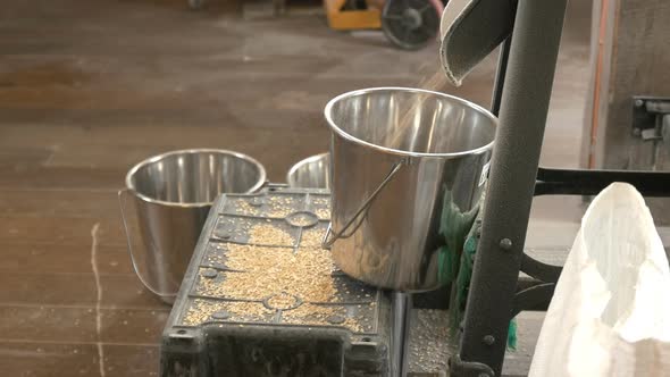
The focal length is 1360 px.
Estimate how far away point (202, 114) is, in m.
3.828
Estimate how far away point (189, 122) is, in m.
3.760
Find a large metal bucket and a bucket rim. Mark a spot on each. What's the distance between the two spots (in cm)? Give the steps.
Large metal bucket: pixel (403, 183), depth ≈ 198.1 cm
Bucket rim: pixel (408, 152), depth ≈ 196.9 cm
Difference across the image ≈ 4.5 cm
Depth difference = 198.1 − 196.9 = 1.2 cm
Straight-line distance = √(difference across the image² + depth difference²) = √(4.5² + 1.2²) = 4.7 cm
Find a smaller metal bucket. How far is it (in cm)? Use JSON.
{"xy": [177, 208], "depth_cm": 265.3}
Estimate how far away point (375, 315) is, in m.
2.040
